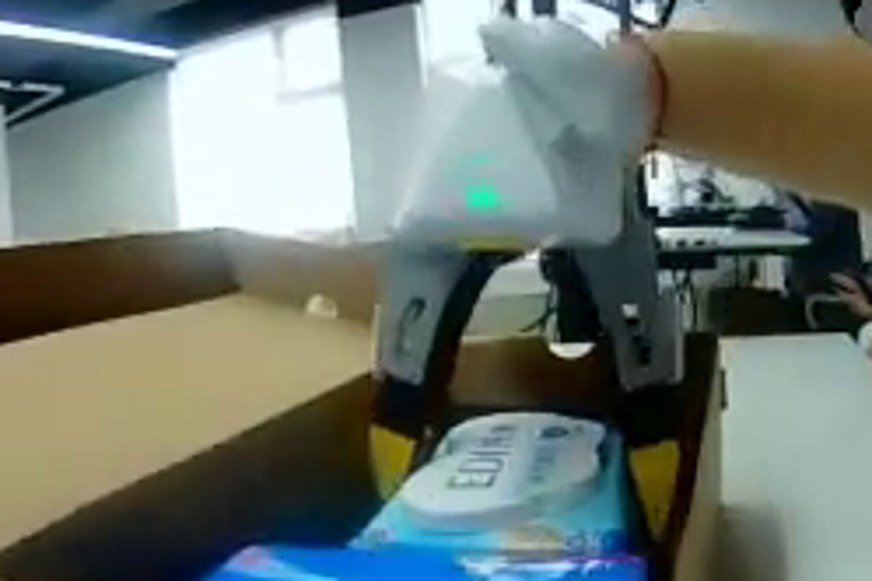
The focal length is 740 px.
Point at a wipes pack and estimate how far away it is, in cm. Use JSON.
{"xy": [509, 481], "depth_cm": 26.0}
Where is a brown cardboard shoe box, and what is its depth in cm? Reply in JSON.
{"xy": [89, 418], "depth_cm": 23.2}
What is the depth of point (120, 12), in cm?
426.5
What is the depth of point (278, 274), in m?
0.440
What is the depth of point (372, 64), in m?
4.676
